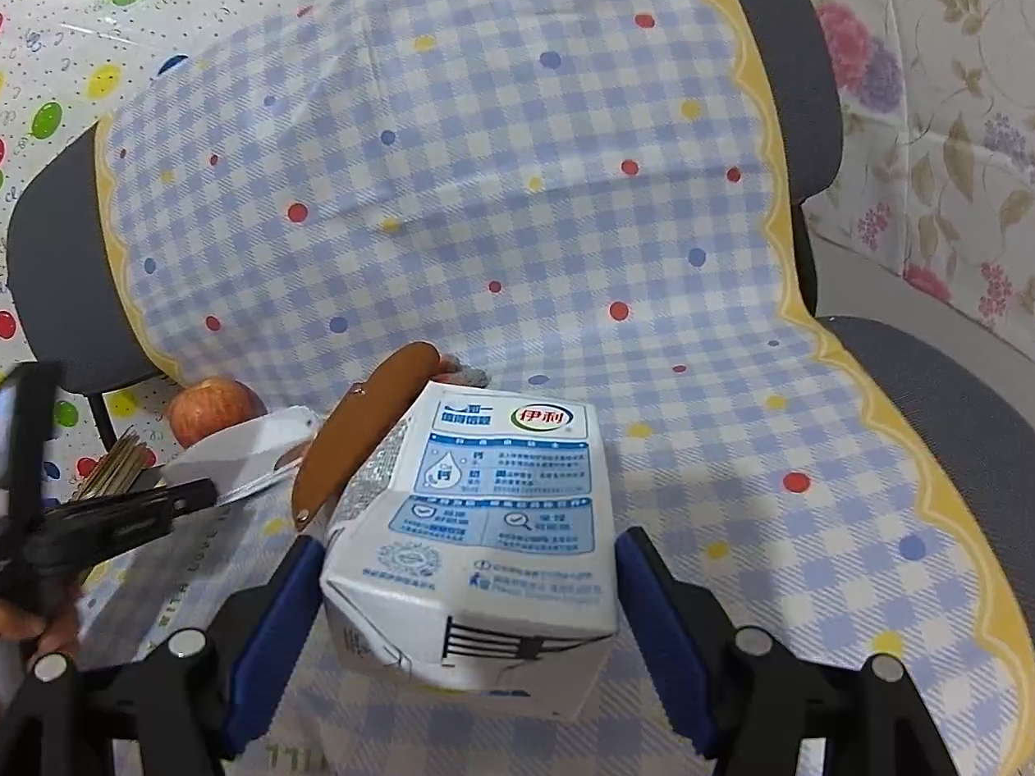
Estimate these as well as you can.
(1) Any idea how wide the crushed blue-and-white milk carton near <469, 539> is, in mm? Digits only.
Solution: 68
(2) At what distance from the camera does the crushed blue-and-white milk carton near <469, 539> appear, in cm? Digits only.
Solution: 11.4
